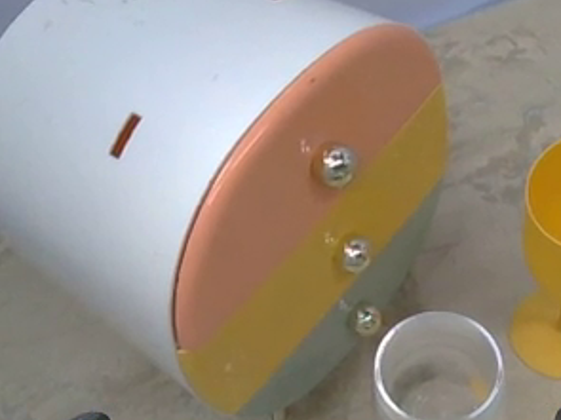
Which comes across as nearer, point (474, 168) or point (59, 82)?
point (59, 82)

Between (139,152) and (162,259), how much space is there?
50 mm

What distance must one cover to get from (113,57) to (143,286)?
0.113m

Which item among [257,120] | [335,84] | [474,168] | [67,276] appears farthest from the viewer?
[474,168]

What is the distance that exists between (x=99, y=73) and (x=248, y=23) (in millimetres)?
75

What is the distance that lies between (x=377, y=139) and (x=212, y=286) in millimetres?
124

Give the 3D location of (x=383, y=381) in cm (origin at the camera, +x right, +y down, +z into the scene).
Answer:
(4.8, 8.0, 33.8)

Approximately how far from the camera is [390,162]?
425mm

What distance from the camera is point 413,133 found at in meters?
0.436

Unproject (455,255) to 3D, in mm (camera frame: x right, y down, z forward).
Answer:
(137, 35, 567)

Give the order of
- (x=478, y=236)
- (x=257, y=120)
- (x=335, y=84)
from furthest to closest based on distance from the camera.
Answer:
(x=478, y=236), (x=335, y=84), (x=257, y=120)

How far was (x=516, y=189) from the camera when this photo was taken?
23.41 inches

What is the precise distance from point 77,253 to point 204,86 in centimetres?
10.9

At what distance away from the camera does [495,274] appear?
1.804ft

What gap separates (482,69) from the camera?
681 millimetres

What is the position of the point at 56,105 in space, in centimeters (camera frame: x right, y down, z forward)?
(-10.8, -5.0, 38.5)

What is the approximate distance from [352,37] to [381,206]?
11.2 cm

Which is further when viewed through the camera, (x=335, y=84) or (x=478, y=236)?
(x=478, y=236)

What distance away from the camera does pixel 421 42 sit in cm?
40.7

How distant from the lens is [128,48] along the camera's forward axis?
14.98 inches

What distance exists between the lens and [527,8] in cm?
71.9

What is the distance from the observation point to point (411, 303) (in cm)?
54.8

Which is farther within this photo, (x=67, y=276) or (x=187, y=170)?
(x=67, y=276)
